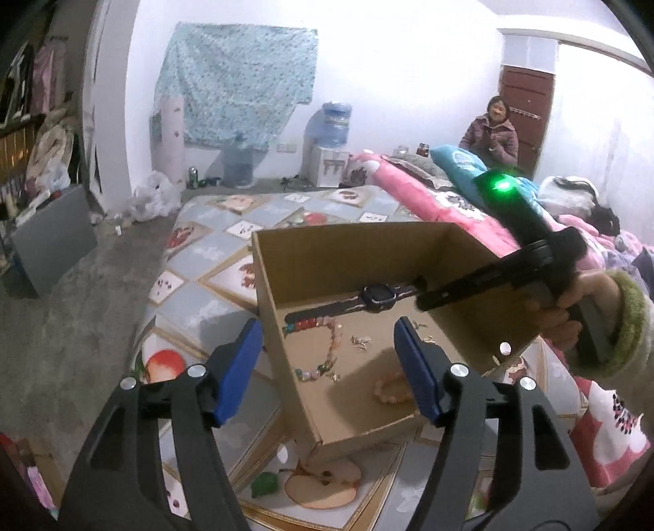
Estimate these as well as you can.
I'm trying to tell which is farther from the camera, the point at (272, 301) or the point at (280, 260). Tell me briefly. The point at (280, 260) is further away.
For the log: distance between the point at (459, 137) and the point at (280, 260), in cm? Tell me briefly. That's roughly 304.3 cm.
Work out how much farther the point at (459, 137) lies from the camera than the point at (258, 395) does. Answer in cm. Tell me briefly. Close to 219.9 cm.
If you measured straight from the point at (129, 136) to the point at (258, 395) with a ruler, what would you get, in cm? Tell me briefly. About 185.8 cm, straight-line.
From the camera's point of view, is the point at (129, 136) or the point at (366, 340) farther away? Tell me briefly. The point at (129, 136) is deeper.
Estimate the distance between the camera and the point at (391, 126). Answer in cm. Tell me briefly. Around 215.7 cm.
